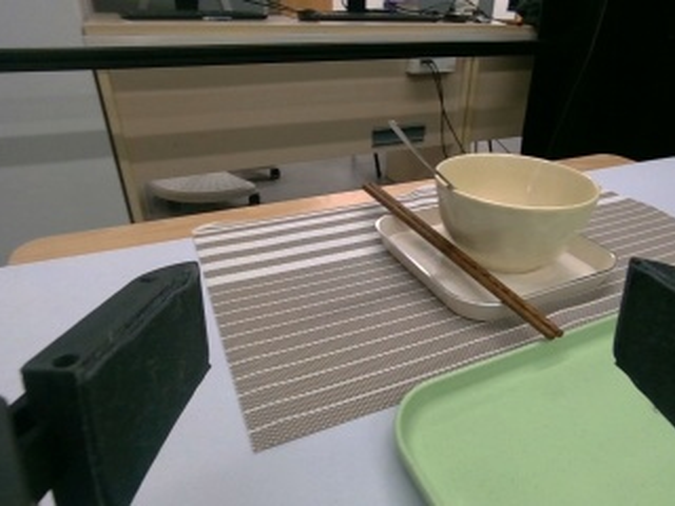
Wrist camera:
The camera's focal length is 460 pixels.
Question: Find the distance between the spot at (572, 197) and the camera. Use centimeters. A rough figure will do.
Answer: Around 35 centimeters.

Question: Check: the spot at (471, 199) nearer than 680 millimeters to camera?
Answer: Yes

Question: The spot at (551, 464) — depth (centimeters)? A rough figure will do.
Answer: Maybe 20 centimeters.

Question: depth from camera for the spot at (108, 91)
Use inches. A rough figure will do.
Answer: 48 inches or so.

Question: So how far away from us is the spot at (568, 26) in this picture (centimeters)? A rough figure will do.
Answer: Depth: 131 centimeters.

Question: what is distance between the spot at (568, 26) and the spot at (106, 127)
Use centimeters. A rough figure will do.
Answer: 134 centimeters

